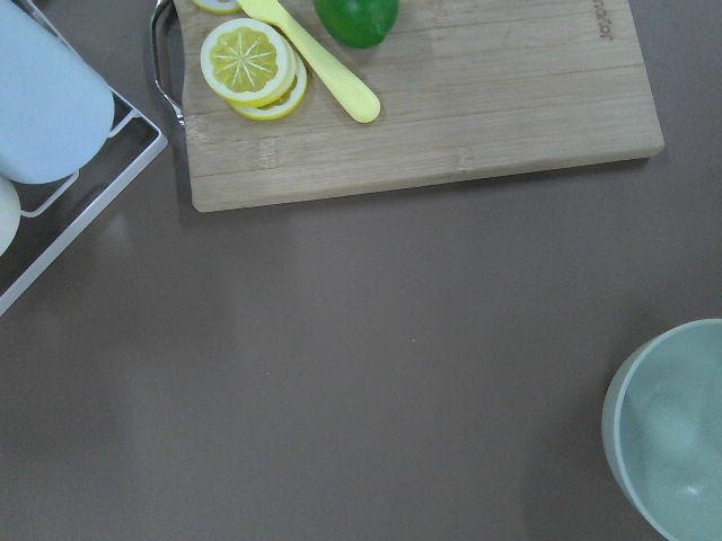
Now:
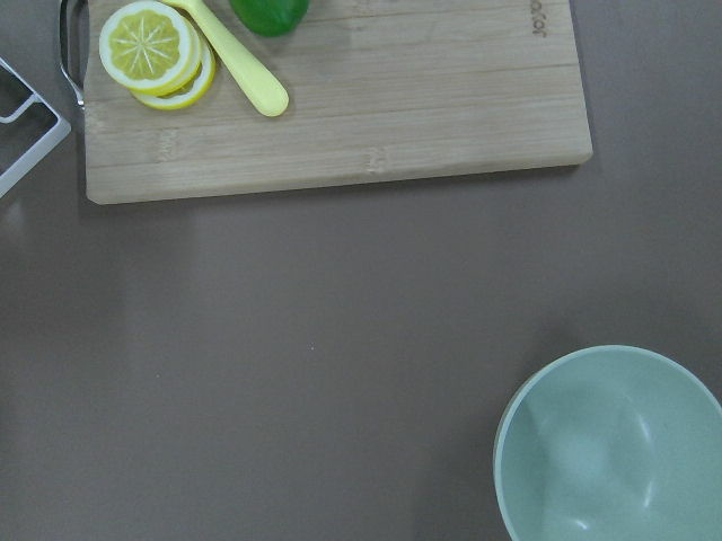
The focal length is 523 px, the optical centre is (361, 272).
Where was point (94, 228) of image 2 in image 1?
[197, 235]
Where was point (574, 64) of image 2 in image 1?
[640, 64]
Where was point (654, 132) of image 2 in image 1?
[714, 124]
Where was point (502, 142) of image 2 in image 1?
[580, 138]
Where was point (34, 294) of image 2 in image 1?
[143, 302]
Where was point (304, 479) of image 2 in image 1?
[415, 467]
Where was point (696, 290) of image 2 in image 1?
out of view
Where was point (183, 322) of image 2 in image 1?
[289, 322]
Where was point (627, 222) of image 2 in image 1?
[697, 209]
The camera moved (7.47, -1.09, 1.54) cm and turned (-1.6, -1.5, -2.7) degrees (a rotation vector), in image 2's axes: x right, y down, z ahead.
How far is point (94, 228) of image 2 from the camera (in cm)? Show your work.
Same point in image 1: (197, 235)
Lens distortion: small
Corrected for the turn = (197, 235) rotated by (1.6, 1.5, 2.7) degrees = (214, 213)
Parallax in x = 214 − 94 = 120 px
Pixels from centre = 214 − 361 = -147 px
Depth = (focal length × move right − pixels from centre × move ahead) / parallax = (523 × 7.47 − (-147) × 1.54) / 120 = (3906.81 − (-226.38)) / 120 = 4133.19 / 120 = 34.4 cm
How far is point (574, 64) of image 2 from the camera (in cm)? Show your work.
Same point in image 1: (640, 64)
Lens distortion: small
Corrected for the turn = (640, 64) rotated by (1.6, 1.5, 2.7) degrees = (671, 58)
Parallax in x = 671 − 574 = 97 px
Pixels from centre = 671 − 361 = 310 px
Depth = (focal length × move right − pixels from centre × move ahead) / parallax = (523 × 7.47 − 310 × 1.54) / 97 = (3906.81 − 477.4) / 97 = 3429.41 / 97 = 35.4 cm
